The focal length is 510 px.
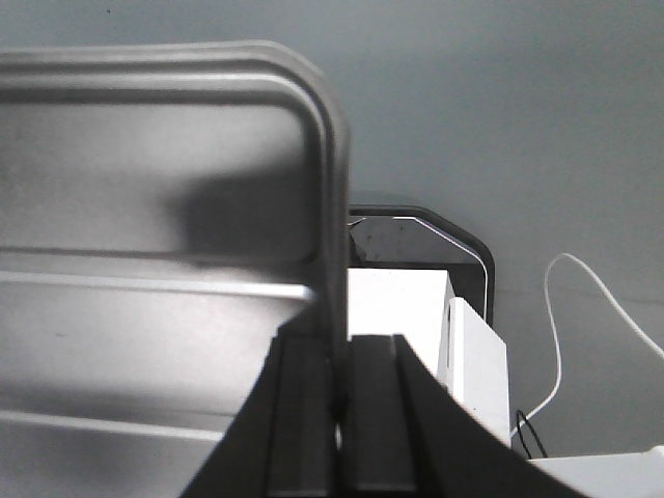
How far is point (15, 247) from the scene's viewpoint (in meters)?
0.157

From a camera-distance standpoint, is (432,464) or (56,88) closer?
(432,464)

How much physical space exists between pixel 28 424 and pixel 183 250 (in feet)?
0.332

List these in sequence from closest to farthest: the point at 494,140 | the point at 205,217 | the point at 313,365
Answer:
1. the point at 313,365
2. the point at 205,217
3. the point at 494,140

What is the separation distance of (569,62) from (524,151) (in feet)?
0.558

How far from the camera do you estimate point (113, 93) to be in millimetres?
126

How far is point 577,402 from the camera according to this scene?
965 mm

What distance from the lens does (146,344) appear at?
162 millimetres

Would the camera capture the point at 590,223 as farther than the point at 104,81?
Yes

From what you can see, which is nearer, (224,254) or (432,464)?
(432,464)

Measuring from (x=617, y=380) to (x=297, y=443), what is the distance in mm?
1050

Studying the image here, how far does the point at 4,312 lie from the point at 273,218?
0.328ft

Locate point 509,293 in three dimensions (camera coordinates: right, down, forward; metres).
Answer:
(0.328, 0.115, 0.955)

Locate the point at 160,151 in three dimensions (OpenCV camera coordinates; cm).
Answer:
(-4.5, -2.0, 13.3)

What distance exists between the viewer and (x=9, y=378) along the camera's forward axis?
17.8 cm

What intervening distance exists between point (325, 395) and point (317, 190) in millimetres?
53

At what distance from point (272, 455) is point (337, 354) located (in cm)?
3.5

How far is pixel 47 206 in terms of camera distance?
14.8 cm

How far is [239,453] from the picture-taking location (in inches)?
3.11

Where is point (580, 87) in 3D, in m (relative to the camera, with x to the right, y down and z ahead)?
(0.425, -0.247, 0.890)

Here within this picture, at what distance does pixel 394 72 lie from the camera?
0.919 metres

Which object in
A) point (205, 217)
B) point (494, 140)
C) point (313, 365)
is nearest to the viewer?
point (313, 365)

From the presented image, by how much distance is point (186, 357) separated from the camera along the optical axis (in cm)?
16.2
